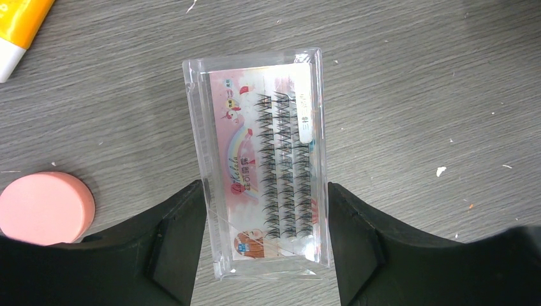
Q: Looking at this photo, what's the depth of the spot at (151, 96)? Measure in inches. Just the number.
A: 7.9
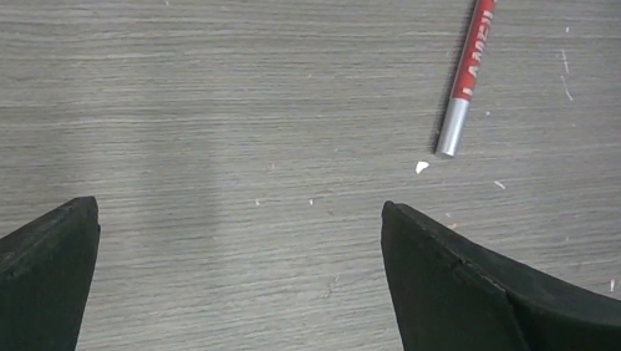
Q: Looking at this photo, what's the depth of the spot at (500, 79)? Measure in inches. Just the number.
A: 15.6
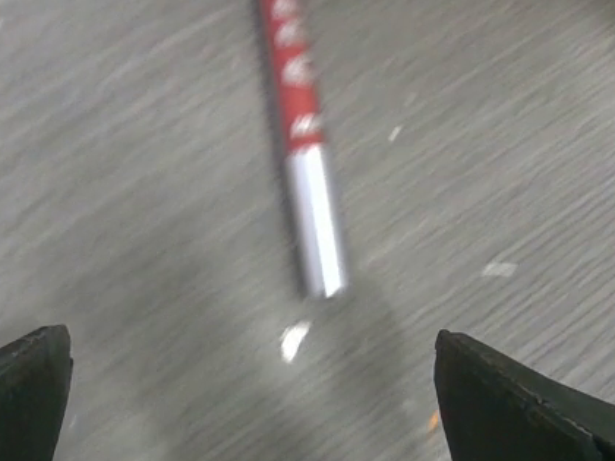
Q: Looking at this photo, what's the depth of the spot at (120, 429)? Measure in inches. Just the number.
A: 6.3
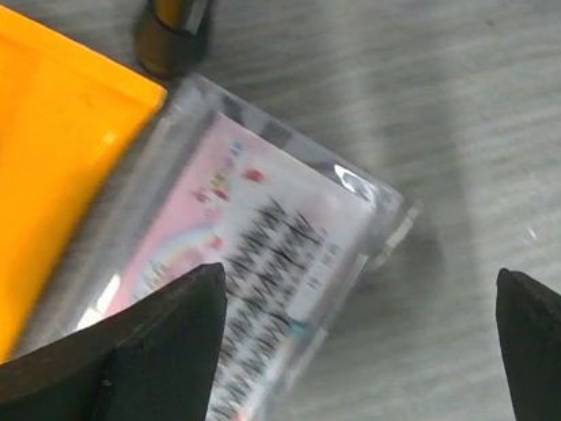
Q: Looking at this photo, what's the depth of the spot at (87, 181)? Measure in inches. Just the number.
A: 6.1
